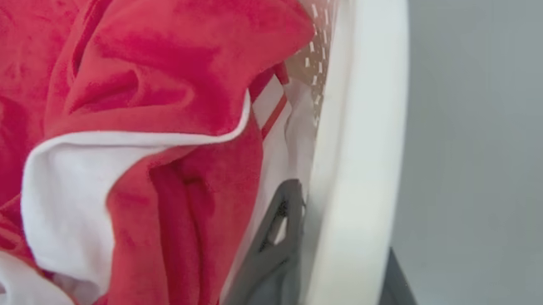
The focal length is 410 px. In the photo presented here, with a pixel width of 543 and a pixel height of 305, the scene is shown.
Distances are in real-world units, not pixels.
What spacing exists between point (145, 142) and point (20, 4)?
0.156 meters

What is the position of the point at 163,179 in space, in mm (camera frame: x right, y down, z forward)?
(-33, 8, 134)

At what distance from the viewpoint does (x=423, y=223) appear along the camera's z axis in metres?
0.176

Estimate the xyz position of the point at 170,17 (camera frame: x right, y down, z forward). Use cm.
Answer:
(-3.1, -4.2, 13.3)

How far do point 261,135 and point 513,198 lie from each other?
110 mm

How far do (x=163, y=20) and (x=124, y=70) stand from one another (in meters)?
0.020

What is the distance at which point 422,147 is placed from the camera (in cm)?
18.3

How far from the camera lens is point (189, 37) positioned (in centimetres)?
13.2

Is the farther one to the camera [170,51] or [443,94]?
[443,94]

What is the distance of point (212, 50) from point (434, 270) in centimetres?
12.6

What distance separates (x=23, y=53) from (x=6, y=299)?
134 millimetres

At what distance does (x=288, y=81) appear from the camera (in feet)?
0.574

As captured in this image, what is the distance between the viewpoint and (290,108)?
0.173 metres

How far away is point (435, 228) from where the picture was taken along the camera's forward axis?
17.4 centimetres

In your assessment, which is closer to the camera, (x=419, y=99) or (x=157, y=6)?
(x=157, y=6)

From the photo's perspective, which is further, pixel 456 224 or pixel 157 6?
pixel 456 224

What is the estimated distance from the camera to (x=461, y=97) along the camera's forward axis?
183 mm

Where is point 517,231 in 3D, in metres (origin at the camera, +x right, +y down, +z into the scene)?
(0.103, 0.033, 0.165)

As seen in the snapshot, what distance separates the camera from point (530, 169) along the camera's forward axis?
16.8cm

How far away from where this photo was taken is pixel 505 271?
0.163m

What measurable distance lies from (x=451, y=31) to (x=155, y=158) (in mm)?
148
